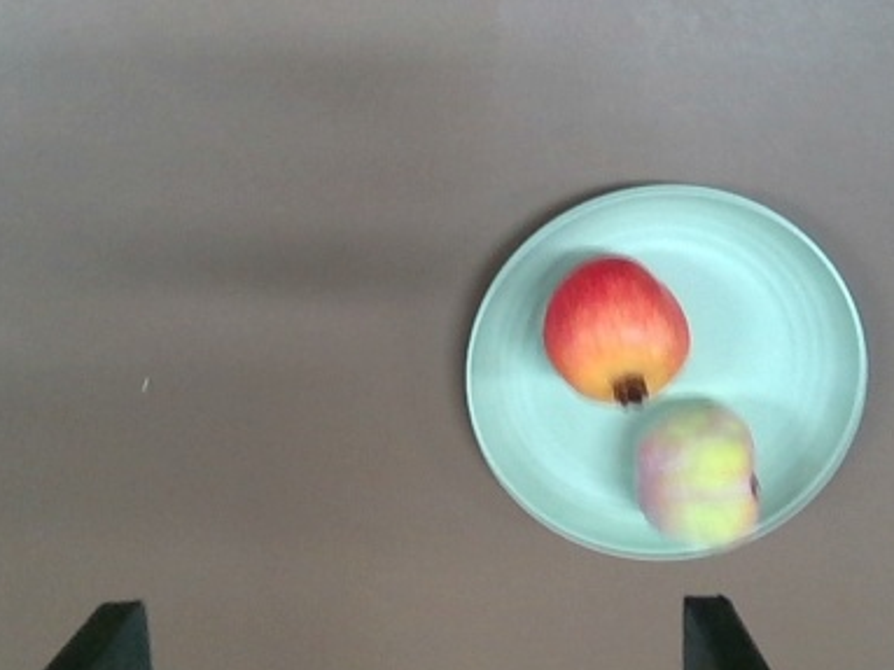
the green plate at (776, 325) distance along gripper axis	0.35 m
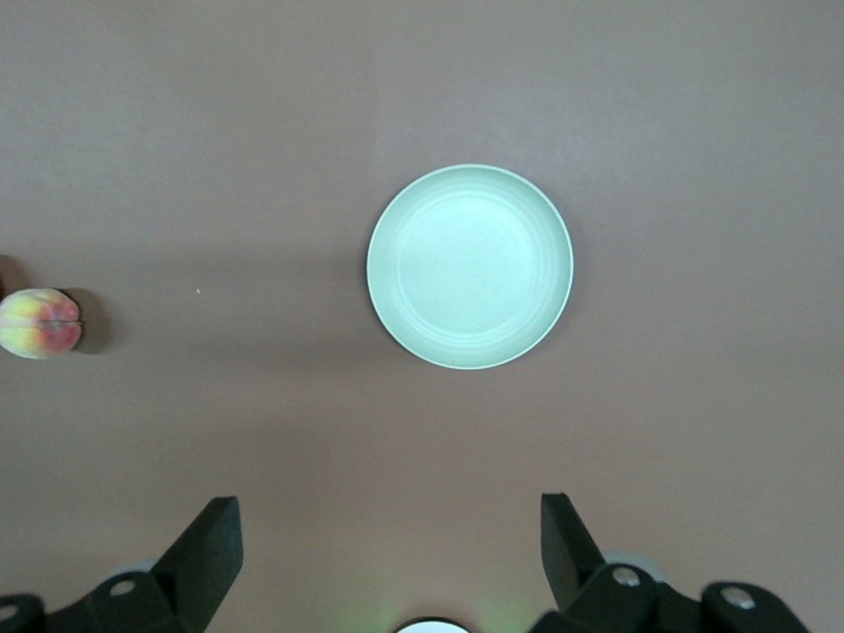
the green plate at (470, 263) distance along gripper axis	0.41 m
